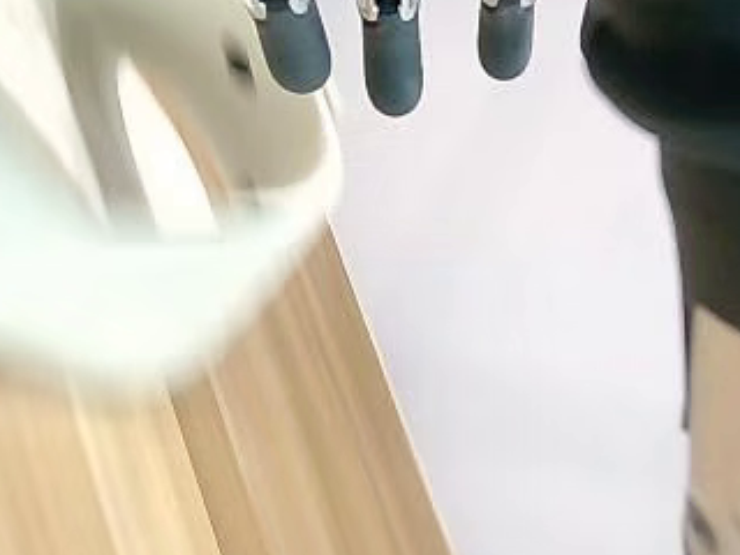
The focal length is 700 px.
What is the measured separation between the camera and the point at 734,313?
0.207ft

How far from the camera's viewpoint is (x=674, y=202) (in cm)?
6.6

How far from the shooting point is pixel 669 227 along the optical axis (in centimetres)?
34.3

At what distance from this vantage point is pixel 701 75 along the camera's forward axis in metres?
0.05
